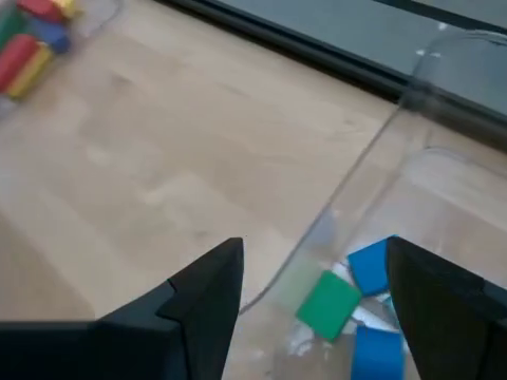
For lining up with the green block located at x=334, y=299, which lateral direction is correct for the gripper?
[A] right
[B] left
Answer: [A] right
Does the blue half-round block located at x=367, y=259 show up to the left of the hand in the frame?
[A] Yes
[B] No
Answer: [B] No
